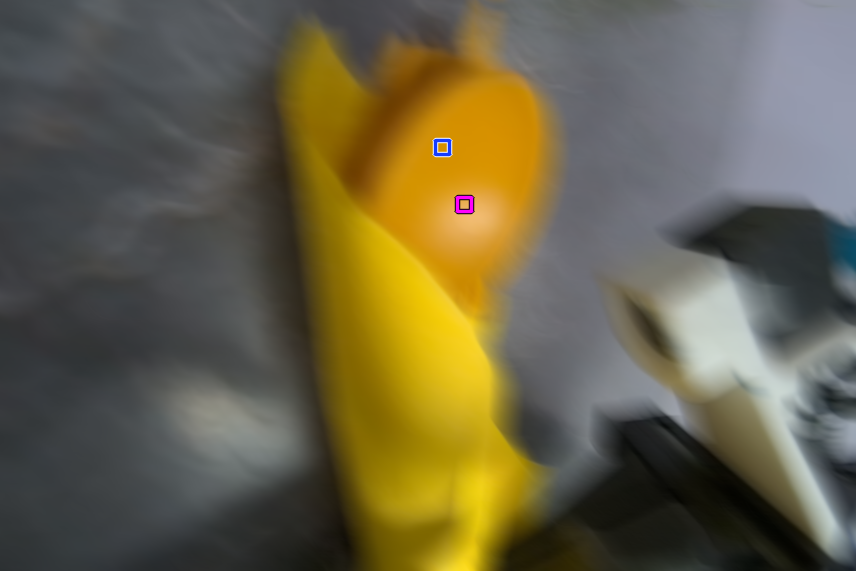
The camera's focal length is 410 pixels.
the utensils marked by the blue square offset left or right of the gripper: 0.1 cm to the left
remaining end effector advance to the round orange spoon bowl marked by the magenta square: 0.7 cm
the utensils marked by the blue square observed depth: 6.0 cm
